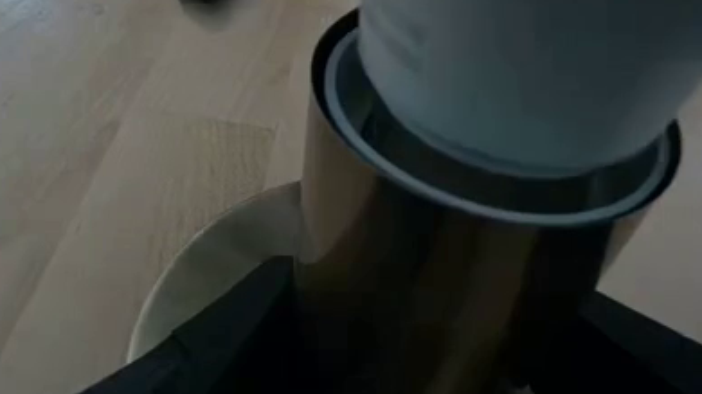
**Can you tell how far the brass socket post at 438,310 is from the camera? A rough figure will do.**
7 cm

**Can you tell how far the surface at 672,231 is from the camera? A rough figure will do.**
17 cm

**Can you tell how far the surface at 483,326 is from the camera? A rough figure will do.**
7 cm

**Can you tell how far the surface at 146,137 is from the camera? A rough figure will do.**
16 cm

